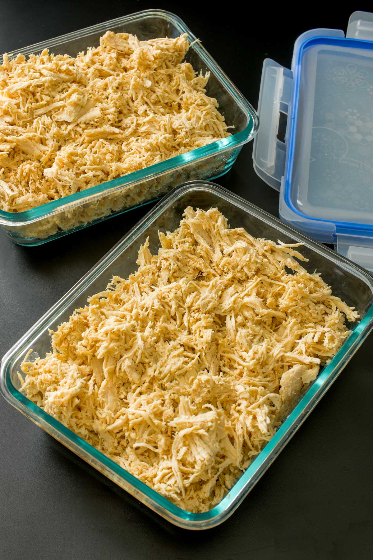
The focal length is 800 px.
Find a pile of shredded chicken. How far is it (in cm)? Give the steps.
Position in the image: (191, 358)
Opposite edges: (79, 434), (316, 274)
Size in the image = √((316 - 79)² + (434 - 274)²) = 286 px
True size ≈ 16.7 cm
Distance from the camera = focal length · true size / size in the image = 800 · 16.7 / 286 = 46.7 cm
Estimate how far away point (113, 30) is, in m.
0.583
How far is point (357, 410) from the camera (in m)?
0.505
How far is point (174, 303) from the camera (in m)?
0.482
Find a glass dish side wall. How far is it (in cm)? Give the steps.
Position in the image: (118, 201)
Opposite edges: (13, 240), (239, 151)
Size in the image = √((239 - 13)² + (240 - 151)²) = 243 px
True size ≈ 16.3 cm
Distance from the camera = focal length · true size / size in the image = 800 · 16.3 / 243 = 53.7 cm
